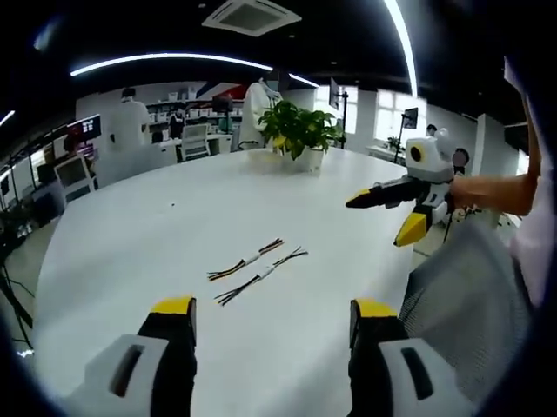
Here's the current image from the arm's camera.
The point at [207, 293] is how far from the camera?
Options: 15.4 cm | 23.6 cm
23.6 cm
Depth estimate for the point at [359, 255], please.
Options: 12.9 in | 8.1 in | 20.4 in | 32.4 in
12.9 in
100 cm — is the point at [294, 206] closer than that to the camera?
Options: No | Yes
Yes
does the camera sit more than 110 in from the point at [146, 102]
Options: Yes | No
Yes
